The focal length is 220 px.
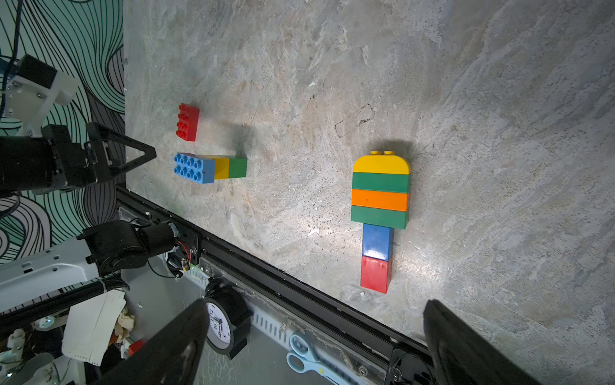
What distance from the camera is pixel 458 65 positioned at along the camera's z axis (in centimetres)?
23.0

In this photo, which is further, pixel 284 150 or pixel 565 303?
pixel 284 150

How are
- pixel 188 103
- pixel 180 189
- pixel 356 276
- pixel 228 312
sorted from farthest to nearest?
pixel 180 189
pixel 188 103
pixel 228 312
pixel 356 276

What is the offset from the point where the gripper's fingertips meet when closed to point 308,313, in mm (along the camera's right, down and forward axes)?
(-7, 139, 262)

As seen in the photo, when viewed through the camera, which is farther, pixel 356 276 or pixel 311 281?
pixel 311 281

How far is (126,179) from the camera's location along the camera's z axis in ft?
2.01

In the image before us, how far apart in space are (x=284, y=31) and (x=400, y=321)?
418mm

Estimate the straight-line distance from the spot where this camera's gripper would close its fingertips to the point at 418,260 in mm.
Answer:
217

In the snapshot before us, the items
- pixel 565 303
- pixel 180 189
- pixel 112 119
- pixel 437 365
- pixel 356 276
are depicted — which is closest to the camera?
pixel 437 365

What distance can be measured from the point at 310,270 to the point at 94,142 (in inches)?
12.59

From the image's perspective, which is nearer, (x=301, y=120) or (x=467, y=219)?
(x=467, y=219)

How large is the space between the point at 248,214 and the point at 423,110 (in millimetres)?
315

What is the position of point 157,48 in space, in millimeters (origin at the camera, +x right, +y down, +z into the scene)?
(-352, -296, 487)

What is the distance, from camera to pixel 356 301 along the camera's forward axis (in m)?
0.31

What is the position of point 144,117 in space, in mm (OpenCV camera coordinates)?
(-419, -169, 538)

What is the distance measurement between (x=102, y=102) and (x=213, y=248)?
1.685ft

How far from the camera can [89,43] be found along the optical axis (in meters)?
0.54

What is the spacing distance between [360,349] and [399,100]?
0.32 m

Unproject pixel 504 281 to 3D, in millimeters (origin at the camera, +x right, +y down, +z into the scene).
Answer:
(201, 90, 228)

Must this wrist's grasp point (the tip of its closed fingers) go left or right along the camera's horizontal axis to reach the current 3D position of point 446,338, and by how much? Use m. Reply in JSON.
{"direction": "right", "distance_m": 0.050}

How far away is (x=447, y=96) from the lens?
23.6cm

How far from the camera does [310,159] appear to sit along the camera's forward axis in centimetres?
32.6

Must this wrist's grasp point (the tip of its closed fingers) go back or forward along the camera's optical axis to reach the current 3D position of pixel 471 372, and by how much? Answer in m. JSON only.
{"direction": "back", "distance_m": 0.024}

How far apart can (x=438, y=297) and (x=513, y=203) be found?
12.7cm

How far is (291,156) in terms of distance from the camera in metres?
0.34

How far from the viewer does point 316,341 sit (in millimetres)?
347

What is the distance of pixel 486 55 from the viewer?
218 mm
